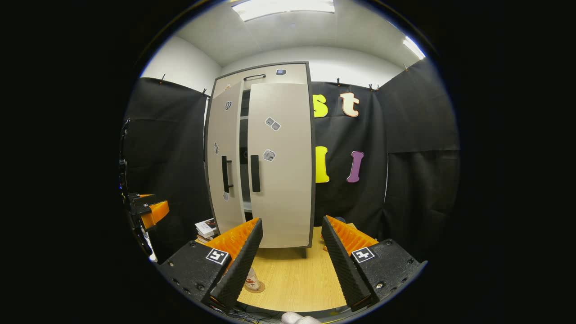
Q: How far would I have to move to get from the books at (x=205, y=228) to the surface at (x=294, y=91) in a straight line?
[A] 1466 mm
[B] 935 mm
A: B
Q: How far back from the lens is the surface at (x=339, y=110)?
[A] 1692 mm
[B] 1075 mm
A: B
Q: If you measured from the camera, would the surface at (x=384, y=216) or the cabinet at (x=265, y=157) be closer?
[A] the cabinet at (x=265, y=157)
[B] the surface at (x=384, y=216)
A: A
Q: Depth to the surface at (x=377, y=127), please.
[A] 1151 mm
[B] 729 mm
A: A
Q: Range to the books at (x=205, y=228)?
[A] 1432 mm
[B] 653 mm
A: B
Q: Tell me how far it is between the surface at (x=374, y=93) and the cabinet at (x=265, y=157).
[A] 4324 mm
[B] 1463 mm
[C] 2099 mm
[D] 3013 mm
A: B
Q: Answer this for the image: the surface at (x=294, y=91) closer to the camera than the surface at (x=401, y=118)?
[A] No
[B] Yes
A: B
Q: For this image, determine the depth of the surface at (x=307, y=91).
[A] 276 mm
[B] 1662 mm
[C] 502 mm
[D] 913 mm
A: C
